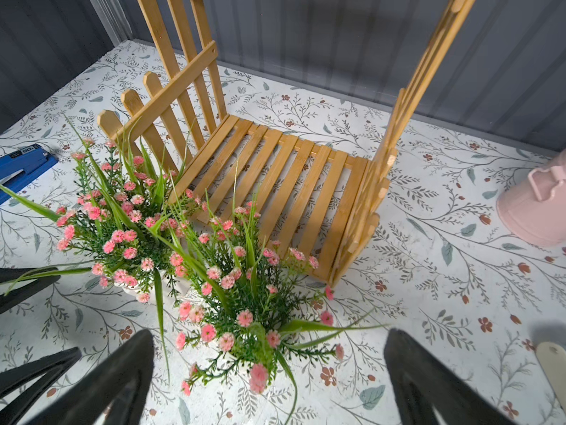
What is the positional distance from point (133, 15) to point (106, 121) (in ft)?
1.890

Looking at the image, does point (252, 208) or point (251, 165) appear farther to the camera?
point (251, 165)

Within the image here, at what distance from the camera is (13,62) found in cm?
48.8

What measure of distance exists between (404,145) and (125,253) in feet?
1.563

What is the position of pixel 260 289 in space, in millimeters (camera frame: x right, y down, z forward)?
(-20, 61, 204)

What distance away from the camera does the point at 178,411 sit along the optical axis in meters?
0.265

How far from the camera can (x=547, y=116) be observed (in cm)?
44.7

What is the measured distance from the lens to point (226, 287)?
6.79 inches

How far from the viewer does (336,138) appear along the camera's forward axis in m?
0.470

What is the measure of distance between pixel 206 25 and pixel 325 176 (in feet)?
0.919

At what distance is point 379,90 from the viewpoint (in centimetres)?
51.2

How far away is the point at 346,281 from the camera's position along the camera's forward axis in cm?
33.7

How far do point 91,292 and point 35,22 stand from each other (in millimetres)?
593

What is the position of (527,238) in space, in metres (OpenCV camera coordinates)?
(0.363, 0.036, 0.367)

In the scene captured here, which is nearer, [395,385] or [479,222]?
[395,385]

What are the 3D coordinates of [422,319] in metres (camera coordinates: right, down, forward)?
(0.180, 0.129, 0.317)

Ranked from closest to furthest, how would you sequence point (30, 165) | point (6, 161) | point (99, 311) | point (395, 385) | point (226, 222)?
point (395, 385) → point (226, 222) → point (99, 311) → point (6, 161) → point (30, 165)

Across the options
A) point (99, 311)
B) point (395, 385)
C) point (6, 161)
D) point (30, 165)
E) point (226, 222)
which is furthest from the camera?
point (30, 165)

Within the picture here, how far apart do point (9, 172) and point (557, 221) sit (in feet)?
2.721

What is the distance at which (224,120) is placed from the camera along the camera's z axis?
0.461 meters

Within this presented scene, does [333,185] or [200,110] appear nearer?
[333,185]

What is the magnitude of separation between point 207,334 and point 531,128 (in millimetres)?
649

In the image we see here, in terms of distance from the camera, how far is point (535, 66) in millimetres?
400
